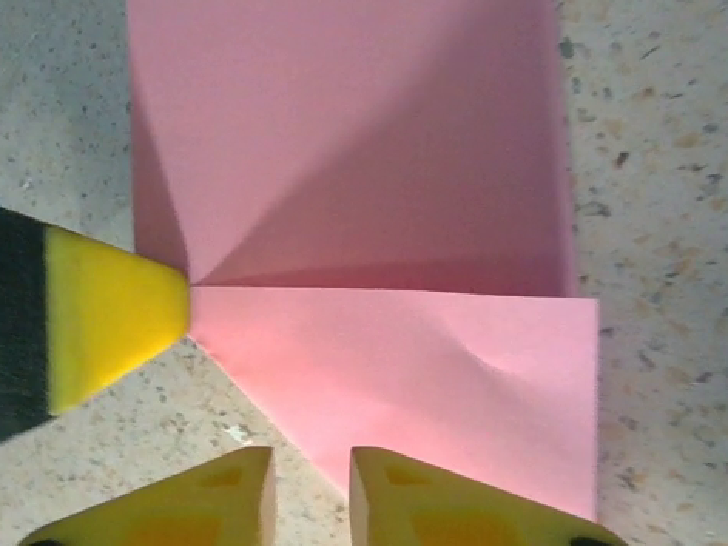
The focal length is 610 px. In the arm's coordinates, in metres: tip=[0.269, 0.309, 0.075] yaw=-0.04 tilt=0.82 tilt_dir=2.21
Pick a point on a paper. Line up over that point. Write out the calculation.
Paper: at (350, 119)
Going straight down, the gripper lands at: (451, 430)
Gap right in the image ≈ -0.027 m
Gap up in the image ≈ 0.083 m
Image right, in the arm's axes = (cos(yaw), sin(yaw)) = (cos(-0.04), sin(-0.04)) = (0.999, -0.040)
Image up, in the arm's axes = (-sin(yaw), cos(yaw)) = (0.040, 0.999)
Move = gap right · image right + gap up · image up = -0.027 · (0.999, -0.040) + 0.083 · (0.040, 0.999) = (-0.024, 0.084) m
New position = tip + move = (0.269, 0.309) + (-0.024, 0.084) = (0.245, 0.393) m
Length of the move = √((-0.024)² + 0.084²) = 0.087 m
Already lined up (within 0.02 m)? 0.087 ≥ 0.02, so no
